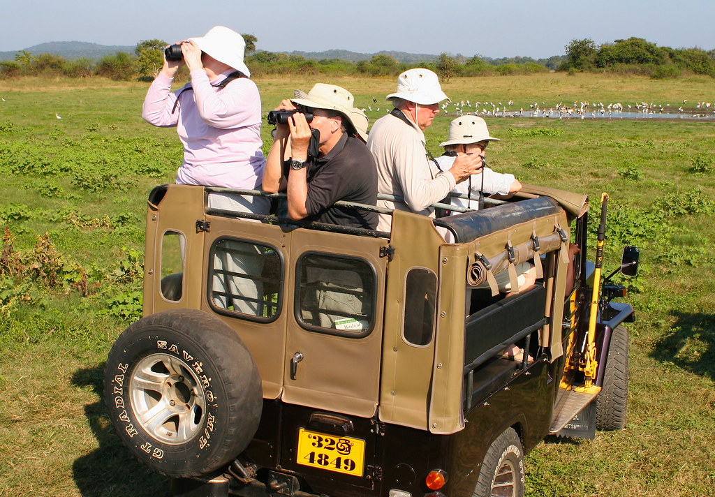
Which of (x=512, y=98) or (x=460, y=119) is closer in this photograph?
(x=460, y=119)

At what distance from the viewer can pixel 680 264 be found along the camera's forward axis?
9.06 meters

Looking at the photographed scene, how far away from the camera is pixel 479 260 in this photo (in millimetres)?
3100

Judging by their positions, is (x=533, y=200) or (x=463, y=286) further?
(x=533, y=200)

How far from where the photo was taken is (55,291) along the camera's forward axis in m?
7.57

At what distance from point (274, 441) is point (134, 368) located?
27.8 inches

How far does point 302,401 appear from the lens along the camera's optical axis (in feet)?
11.1

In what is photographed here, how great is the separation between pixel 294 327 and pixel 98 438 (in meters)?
2.34

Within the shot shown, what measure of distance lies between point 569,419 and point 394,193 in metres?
1.76

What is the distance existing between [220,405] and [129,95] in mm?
43202

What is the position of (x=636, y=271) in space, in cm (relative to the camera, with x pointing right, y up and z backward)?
(175, -14, -479)

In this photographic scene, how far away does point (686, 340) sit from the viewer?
22.5ft

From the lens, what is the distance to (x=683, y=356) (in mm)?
6629

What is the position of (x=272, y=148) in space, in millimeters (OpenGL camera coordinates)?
(-416, 491, -3752)

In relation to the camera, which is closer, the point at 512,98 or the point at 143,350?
the point at 143,350

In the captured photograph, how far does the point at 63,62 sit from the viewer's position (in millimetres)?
62844

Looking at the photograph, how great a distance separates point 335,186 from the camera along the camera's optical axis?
11.5 ft

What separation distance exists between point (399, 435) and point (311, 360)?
0.51 metres

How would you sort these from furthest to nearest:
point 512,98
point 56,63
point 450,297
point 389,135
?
point 56,63
point 512,98
point 389,135
point 450,297

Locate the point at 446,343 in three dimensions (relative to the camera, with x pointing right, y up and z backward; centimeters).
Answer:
(36, -38, -306)

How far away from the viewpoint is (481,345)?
10.9 feet

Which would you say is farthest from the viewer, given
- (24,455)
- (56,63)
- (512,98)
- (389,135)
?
(56,63)

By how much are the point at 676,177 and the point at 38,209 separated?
39.2 feet
